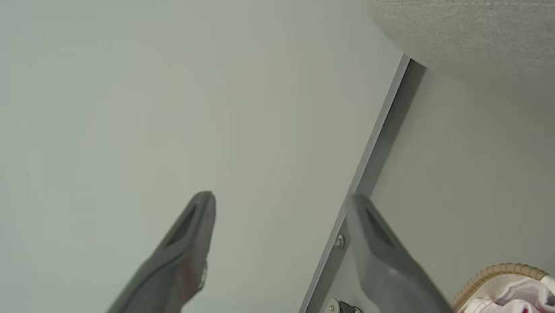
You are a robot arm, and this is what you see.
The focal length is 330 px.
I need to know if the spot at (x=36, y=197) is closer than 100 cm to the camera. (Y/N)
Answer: Y
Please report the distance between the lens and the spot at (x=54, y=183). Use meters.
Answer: approximately 0.634 m
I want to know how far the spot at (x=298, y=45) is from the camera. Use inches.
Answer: approximately 25.2 in
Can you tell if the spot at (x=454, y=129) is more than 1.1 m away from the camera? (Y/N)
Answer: N
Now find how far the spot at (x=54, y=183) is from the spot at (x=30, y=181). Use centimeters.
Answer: approximately 4.3 cm
